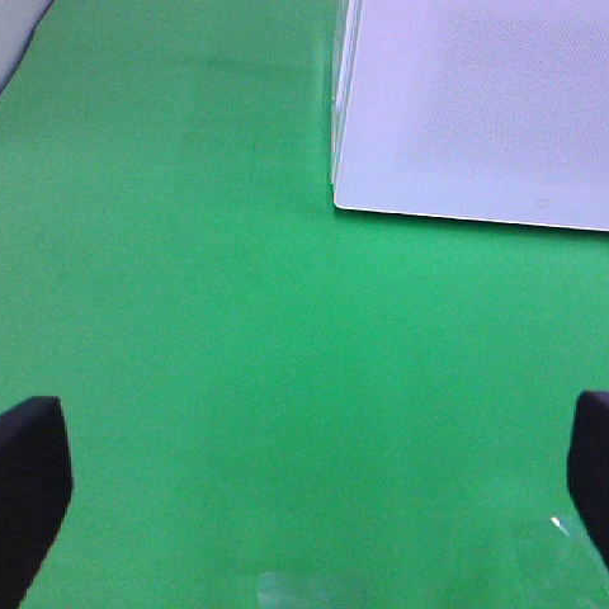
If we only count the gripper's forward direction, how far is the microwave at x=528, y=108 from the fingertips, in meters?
Approximately 0.349 m
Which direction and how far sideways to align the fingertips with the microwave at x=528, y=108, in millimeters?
Right 148 mm
